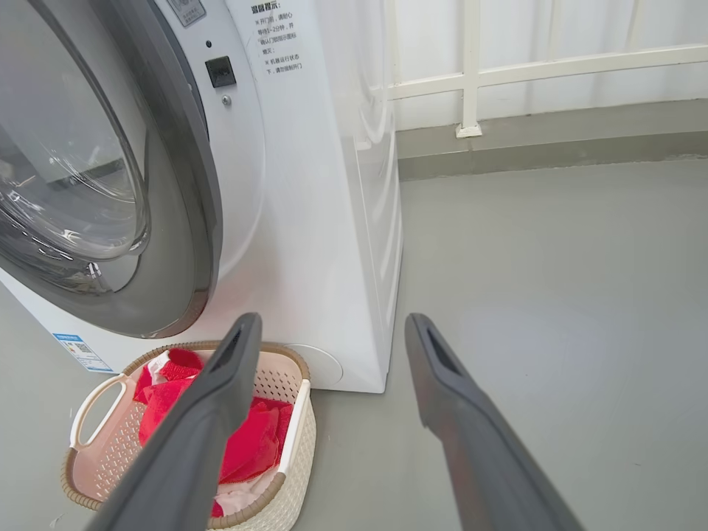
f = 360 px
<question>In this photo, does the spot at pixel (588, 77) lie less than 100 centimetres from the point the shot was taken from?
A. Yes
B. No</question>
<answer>B. No</answer>
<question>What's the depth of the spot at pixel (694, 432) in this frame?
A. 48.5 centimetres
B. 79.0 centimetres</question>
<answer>A. 48.5 centimetres</answer>
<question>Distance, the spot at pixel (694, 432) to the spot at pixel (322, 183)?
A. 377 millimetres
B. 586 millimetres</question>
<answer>B. 586 millimetres</answer>
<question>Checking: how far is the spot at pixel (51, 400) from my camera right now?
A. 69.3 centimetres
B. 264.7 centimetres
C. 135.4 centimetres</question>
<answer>A. 69.3 centimetres</answer>
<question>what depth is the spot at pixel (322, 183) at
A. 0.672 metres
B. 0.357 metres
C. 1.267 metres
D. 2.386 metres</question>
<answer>B. 0.357 metres</answer>
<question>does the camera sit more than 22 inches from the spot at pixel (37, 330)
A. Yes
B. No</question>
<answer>A. Yes</answer>
